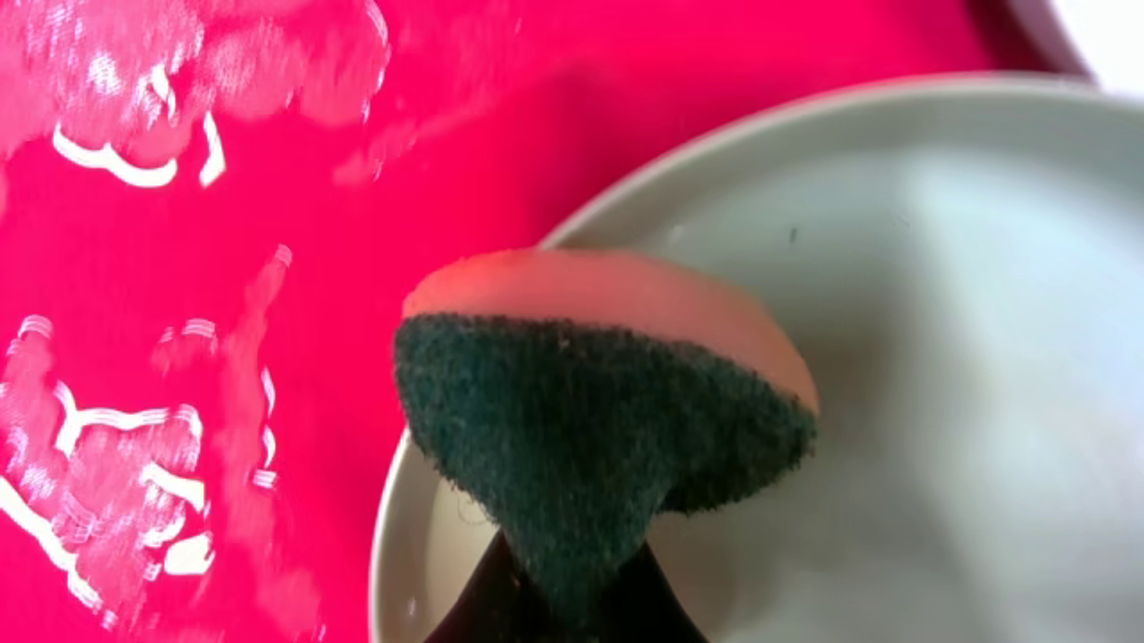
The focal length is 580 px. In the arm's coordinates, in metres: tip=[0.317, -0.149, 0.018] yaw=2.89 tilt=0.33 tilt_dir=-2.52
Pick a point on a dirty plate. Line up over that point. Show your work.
Dirty plate: at (919, 211)
Going straight down, the gripper lands at: (567, 528)
Offset right in the image ~ 0.061 m
Offset up in the image ~ 0.052 m
Image right, in the arm's axes = (cos(yaw), sin(yaw)) = (cos(2.89), sin(2.89)) = (-0.969, 0.249)
Image up, in the arm's axes = (-sin(yaw), cos(yaw)) = (-0.249, -0.969)
Move = offset right * image right + offset up * image up = 0.061 * (-0.969, 0.249) + 0.052 * (-0.249, -0.969) = (-0.072, -0.035) m
Goal = tip + move = (0.317, -0.149) + (-0.072, -0.035) = (0.245, -0.184) m
Length of the move = sqrt((-0.072)**2 + (-0.035)**2) = 0.080 m
Already lined up (within 0.02 m)? 0.080 >= 0.02, so no
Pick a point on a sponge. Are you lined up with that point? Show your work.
Sponge: at (610, 400)
Going straight down, the gripper lands at: (567, 528)
Offset right in the image ~ 0.001 m
Offset up in the image ~ 0.029 m
Image right, in the arm's axes = (cos(yaw), sin(yaw)) = (cos(2.89), sin(2.89)) = (-0.969, 0.249)
Image up, in the arm's axes = (-sin(yaw), cos(yaw)) = (-0.249, -0.969)
Move = offset right * image right + offset up * image up = 0.001 * (-0.969, 0.249) + 0.029 * (-0.249, -0.969) = (-0.008, -0.028) m
Goal = tip + move = (0.317, -0.149) + (-0.008, -0.028) = (0.309, -0.177) m
Length of the move = sqrt((-0.008)**2 + (-0.028)**2) = 0.029 m
Lined up (within 0.02 m)? 0.029 >= 0.02, so no
